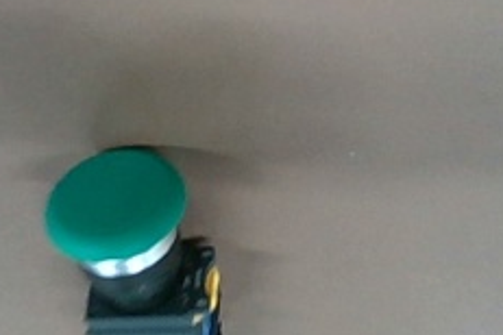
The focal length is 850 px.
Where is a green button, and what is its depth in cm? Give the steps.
Pixel: (123, 199)
Edges: (51, 238), (179, 174)
Apparent span = sqrt((179 - 51)^2 + (238 - 174)^2) = 143 px
Actual span: about 3.8 cm
Distance = focal length * actual span / apparent span = 850 * 3.8 / 143 = 22.6 cm
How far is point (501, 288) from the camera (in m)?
0.254
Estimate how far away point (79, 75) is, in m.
0.228
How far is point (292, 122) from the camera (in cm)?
22.9
